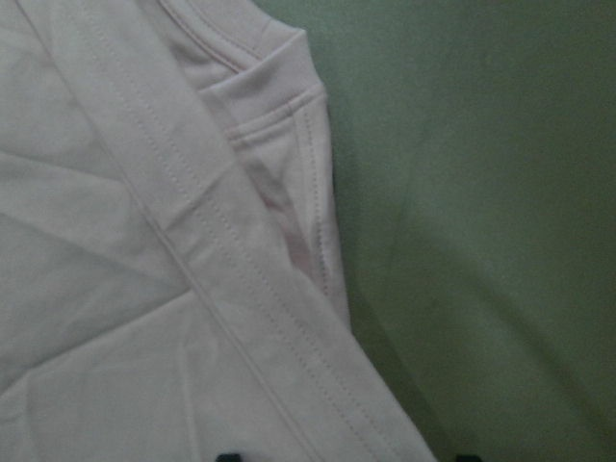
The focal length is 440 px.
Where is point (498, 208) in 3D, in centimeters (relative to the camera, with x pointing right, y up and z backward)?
(6.5, 0.7, -15.3)

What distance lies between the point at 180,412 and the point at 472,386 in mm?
99

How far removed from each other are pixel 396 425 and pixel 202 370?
0.222ft

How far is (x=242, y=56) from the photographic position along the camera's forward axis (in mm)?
157

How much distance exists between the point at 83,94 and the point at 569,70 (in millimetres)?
171

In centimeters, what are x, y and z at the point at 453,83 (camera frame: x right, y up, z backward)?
(5.1, 5.1, -15.6)

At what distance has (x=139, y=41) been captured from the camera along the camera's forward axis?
0.157 meters

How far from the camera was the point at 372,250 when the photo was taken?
15.3 centimetres

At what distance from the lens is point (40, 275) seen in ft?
0.501

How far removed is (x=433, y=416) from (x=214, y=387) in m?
0.074

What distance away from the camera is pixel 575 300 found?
0.151 metres

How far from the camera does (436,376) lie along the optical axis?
0.150 meters

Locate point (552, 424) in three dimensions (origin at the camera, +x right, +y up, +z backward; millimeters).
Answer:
(82, -66, -149)

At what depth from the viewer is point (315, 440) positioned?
14.9 cm

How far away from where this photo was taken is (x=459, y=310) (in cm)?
15.2

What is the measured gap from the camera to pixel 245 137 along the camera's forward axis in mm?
155

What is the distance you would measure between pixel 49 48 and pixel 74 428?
132 mm

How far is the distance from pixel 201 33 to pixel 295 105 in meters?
0.042
